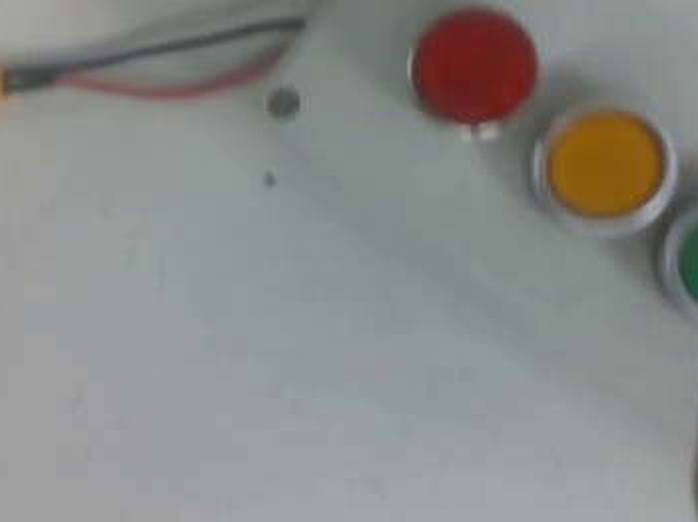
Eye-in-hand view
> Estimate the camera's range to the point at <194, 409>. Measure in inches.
Approximately 12.9 inches.
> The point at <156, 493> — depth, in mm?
Approximately 330 millimetres.
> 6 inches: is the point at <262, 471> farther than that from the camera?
Yes.
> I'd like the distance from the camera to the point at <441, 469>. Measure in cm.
Approximately 32.5 centimetres.
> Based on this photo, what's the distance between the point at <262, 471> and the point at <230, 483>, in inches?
Approximately 0.4 inches.
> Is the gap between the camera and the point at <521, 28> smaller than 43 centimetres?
Yes.
